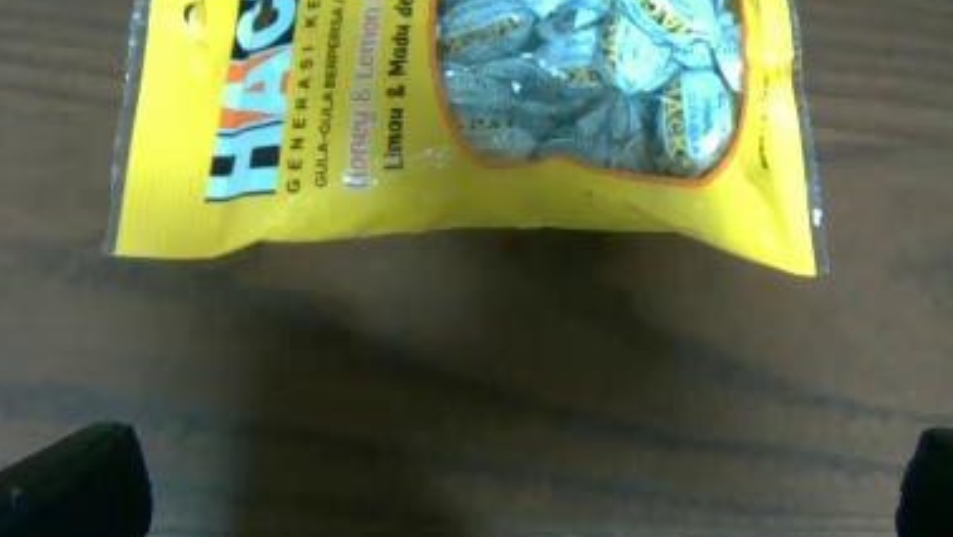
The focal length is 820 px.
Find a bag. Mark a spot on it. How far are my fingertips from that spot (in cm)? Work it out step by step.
Where the fingertips would meet: pixel (510, 470), depth ≈ 9.5 cm
Bag: pixel (447, 51), depth ≈ 18.6 cm
Ahead = object depth - fingertip depth = 18.6 - 9.5 = 9.1 cm
Right of the fingertips ≈ -1.5 cm
Down from the fingertips ≈ -6.3 cm
Total distance = sqrt(ahead^2 + right^2 + down^2) = sqrt(9.1^2 + (-1.5)^2 + (-6.3)^2) = 11.2 cm
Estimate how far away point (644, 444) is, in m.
0.193
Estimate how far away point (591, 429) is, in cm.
19.3
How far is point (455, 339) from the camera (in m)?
0.198
